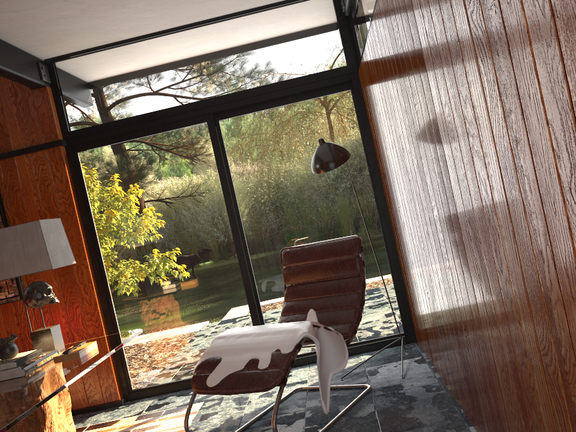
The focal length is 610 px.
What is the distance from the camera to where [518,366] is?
172 centimetres

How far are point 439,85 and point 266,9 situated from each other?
2.75 meters

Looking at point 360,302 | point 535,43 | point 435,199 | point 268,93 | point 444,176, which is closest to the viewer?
point 535,43

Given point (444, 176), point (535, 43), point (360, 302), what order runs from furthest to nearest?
point (360, 302) → point (444, 176) → point (535, 43)

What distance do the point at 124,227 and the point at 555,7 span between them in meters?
3.88

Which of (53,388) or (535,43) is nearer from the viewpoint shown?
(535,43)

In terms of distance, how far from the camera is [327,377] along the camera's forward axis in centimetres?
320

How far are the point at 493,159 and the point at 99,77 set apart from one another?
3609 millimetres

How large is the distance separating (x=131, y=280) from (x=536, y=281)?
11.7 ft

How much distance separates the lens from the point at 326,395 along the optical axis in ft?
10.4

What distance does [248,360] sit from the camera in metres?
2.99

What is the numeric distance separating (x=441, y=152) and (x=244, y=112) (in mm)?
2542

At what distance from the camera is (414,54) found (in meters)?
2.22

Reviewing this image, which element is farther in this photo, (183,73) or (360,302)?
(183,73)

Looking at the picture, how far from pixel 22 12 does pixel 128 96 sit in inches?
40.4

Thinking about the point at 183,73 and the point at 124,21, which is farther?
the point at 183,73

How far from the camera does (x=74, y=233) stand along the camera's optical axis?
4.44 meters

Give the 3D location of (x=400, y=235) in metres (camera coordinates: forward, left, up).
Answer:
(3.96, -0.73, -0.13)

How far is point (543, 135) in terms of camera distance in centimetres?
117

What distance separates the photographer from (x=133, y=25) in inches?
165

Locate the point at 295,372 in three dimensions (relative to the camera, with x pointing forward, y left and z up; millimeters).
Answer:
(4300, -56, -1097)

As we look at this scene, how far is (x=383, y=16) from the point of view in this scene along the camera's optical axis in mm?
2734

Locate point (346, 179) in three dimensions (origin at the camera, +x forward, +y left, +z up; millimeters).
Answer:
(4437, -422, 262)
